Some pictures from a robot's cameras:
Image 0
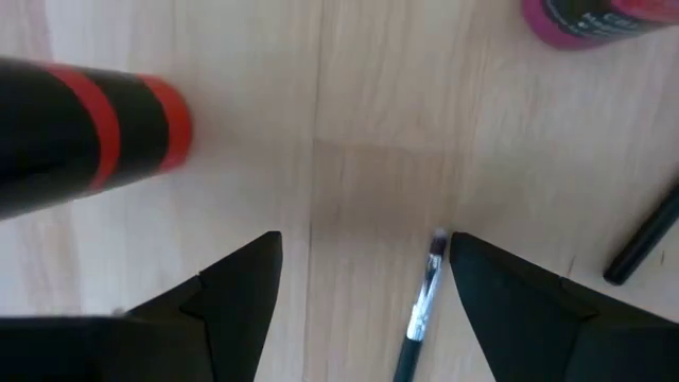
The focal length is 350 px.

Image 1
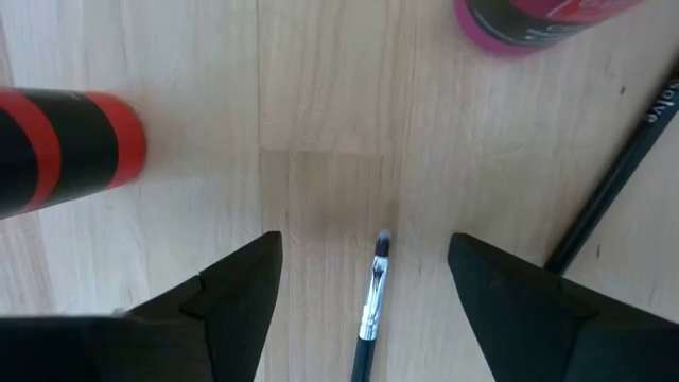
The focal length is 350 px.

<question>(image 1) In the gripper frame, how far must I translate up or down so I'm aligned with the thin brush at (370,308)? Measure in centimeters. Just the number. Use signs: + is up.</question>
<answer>-2.3</answer>
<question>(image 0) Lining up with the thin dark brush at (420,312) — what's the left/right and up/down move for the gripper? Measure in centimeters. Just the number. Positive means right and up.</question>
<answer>(1.7, -2.5)</answer>
